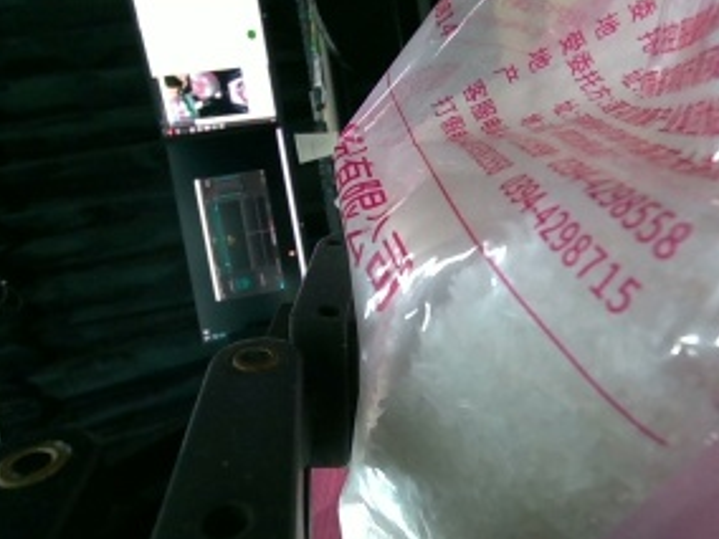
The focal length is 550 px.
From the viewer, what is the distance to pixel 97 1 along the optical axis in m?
2.055

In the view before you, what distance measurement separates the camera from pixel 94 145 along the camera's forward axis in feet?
6.915

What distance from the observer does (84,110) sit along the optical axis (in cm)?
209.4

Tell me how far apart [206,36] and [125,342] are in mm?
1205

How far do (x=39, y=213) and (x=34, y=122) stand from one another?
0.329 meters

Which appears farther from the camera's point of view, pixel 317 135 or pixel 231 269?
pixel 231 269

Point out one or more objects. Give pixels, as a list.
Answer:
- plastic bag (631, 287)

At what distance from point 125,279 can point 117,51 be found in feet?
2.733

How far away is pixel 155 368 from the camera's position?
2.216 m

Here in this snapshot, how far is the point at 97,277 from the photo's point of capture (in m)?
2.168

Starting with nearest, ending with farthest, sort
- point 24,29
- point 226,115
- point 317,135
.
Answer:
1. point 317,135
2. point 226,115
3. point 24,29

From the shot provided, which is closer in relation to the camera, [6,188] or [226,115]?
[226,115]

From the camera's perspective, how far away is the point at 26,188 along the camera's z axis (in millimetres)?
2122

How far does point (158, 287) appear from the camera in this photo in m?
2.174

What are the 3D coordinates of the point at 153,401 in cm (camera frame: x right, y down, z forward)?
(-80.7, 52.0, 223.5)

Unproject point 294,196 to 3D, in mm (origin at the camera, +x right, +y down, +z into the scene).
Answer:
(-188, -218, 1665)

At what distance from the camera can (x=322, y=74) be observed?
1259mm

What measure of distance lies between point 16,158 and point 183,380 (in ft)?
3.339
